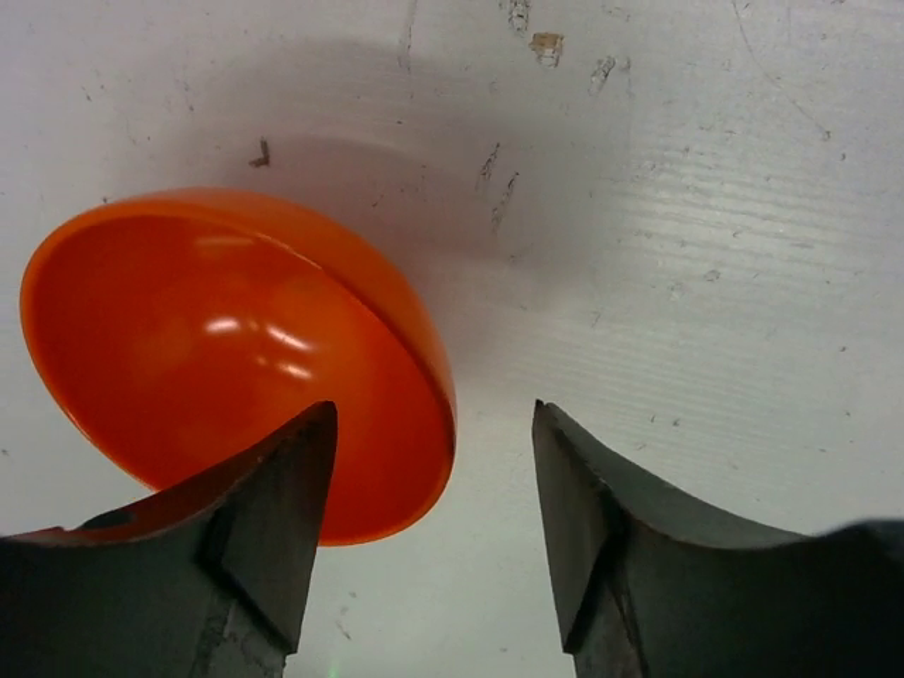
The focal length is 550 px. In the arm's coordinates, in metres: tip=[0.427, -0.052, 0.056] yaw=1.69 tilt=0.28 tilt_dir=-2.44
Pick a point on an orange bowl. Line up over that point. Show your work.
Orange bowl: pixel (192, 317)
Where the gripper would land: (431, 430)
Offset right in the image ≈ -0.077 m
Offset up in the image ≈ 0.016 m
Image right, in the arm's axes = (cos(yaw), sin(yaw)) = (cos(1.69), sin(1.69)) = (-0.119, 0.993)
Image up, in the arm's axes = (-sin(yaw), cos(yaw)) = (-0.993, -0.119)
Move = offset right * image right + offset up * image up = -0.077 * (-0.119, 0.993) + 0.016 * (-0.993, -0.119) = (-0.007, -0.078) m
New position = tip + move = (0.427, -0.052) + (-0.007, -0.078) = (0.420, -0.130) m
Distance to move = sqrt((-0.007)^2 + (-0.078)^2) = 0.078 m
Lined up already (within 0.02 m)? 0.078 >= 0.02, so no
